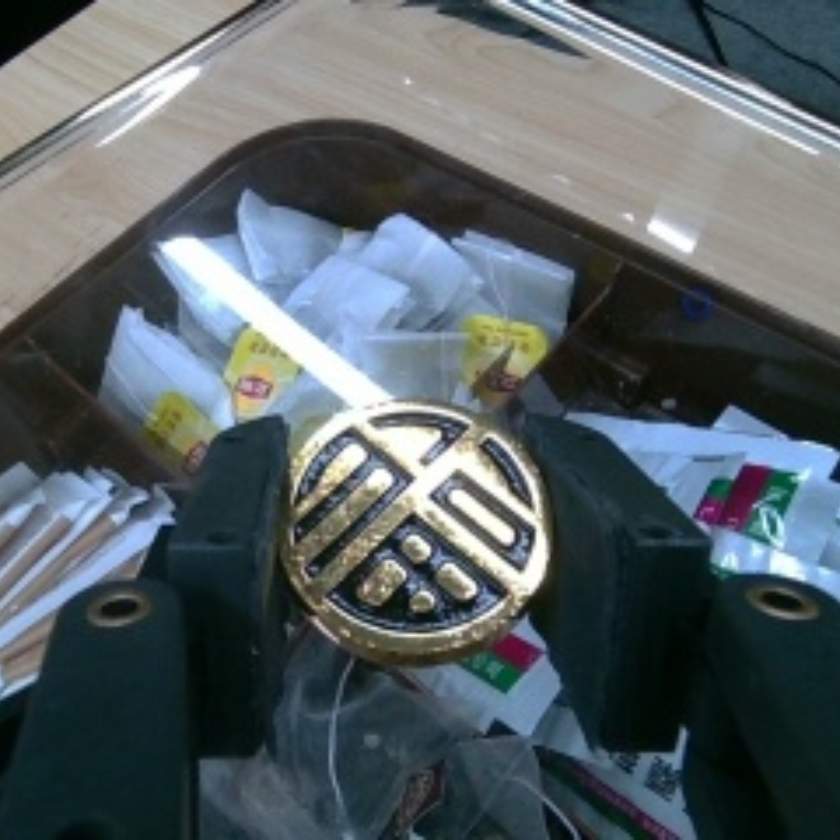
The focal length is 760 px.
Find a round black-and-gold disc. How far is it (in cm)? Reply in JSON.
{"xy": [418, 523], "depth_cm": 9.1}
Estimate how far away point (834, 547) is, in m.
0.17
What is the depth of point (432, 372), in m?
0.21
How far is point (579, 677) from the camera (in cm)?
8.2
